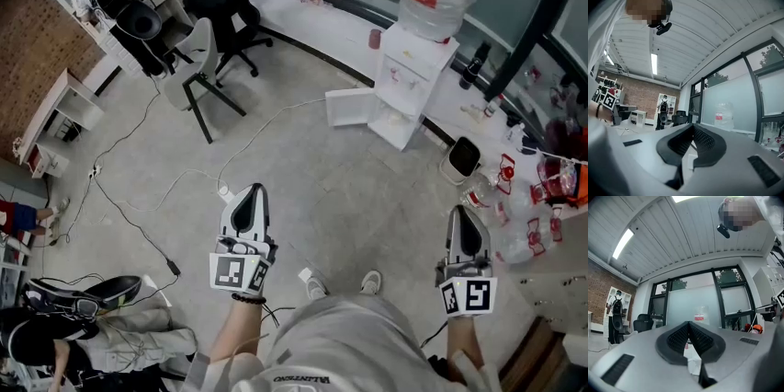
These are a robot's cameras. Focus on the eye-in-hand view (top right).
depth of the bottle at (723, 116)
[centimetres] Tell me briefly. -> From the viewpoint of this photo, the bottle at (723, 116) is 62.3 centimetres away.
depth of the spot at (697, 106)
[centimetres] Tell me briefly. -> From the viewpoint of this photo, the spot at (697, 106) is 242.1 centimetres away.
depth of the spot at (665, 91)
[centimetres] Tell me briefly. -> From the viewpoint of this photo, the spot at (665, 91) is 361.6 centimetres away.
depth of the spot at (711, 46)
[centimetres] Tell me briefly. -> From the viewpoint of this photo, the spot at (711, 46) is 117.0 centimetres away.
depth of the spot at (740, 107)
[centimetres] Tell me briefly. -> From the viewpoint of this photo, the spot at (740, 107) is 87.4 centimetres away.
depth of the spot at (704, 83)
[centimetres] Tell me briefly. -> From the viewpoint of this photo, the spot at (704, 83) is 224.3 centimetres away.
